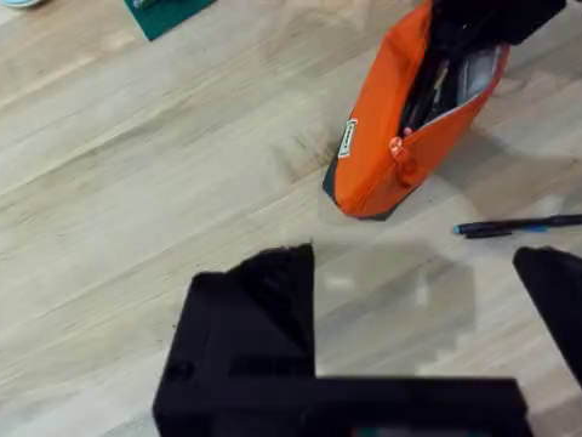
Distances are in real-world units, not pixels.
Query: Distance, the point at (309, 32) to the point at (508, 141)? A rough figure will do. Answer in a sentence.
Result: distance from the point at (309, 32) to the point at (508, 141) is roughly 24 cm
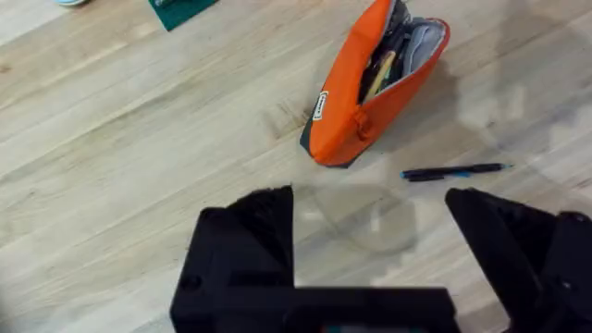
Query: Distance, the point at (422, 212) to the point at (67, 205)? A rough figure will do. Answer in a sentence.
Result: distance from the point at (422, 212) to the point at (67, 205) is roughly 49 cm
